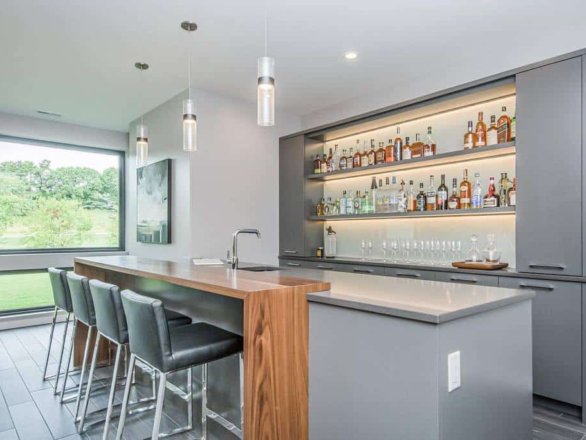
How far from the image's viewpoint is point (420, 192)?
12.2 ft

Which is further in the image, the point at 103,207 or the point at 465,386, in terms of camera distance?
the point at 103,207

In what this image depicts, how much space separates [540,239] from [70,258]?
5.56m

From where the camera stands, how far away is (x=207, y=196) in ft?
13.9

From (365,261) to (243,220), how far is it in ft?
4.77

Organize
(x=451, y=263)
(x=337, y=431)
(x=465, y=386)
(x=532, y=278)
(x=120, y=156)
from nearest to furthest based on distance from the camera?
(x=465, y=386)
(x=337, y=431)
(x=532, y=278)
(x=451, y=263)
(x=120, y=156)

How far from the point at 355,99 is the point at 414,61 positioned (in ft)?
3.42

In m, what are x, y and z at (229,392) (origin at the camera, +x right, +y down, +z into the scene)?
(-0.37, 1.02, 2.38)

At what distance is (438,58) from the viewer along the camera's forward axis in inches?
135

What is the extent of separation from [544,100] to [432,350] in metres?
2.18

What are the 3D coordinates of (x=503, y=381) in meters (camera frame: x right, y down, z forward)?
(0.88, 0.67, 1.66)

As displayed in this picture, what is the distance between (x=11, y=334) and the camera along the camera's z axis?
4831mm

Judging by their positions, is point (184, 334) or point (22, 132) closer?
point (184, 334)

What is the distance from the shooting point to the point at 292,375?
5.89 feet

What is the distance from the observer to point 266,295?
5.53ft

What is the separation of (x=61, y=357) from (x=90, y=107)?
3015 millimetres

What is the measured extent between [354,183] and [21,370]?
144 inches

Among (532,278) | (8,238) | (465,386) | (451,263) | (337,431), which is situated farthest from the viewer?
(8,238)

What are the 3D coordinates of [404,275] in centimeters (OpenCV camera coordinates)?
(98, 49, 351)

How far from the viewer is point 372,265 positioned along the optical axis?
3.78 m

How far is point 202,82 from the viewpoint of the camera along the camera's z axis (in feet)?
13.1

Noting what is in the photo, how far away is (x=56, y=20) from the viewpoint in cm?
281
